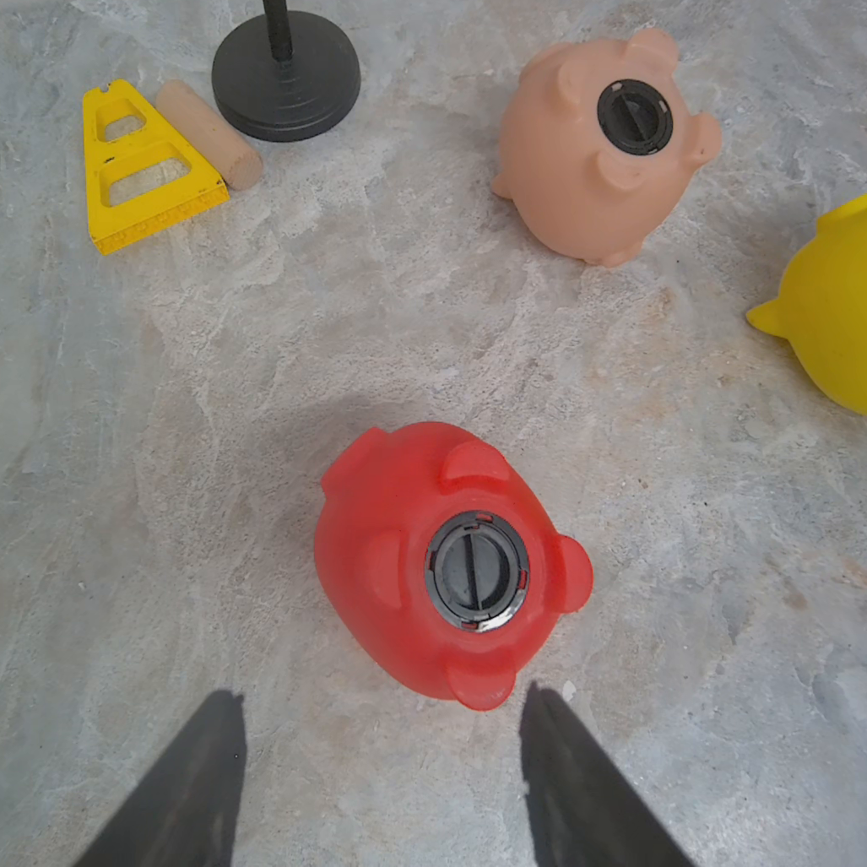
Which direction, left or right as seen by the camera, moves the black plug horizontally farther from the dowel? Right.
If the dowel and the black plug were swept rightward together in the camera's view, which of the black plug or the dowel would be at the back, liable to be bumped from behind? The dowel.
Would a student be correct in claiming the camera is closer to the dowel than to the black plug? No.
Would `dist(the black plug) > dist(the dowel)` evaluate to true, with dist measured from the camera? No.
